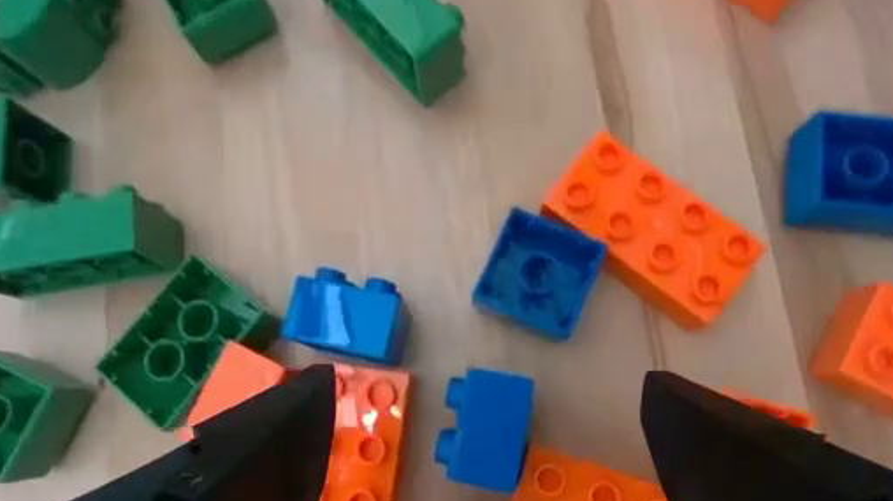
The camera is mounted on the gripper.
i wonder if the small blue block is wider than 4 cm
No.

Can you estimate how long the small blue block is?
Physically, the small blue block is about 3.3 cm in length.

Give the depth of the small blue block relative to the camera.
From the lens, the small blue block is about 16.2 cm away.

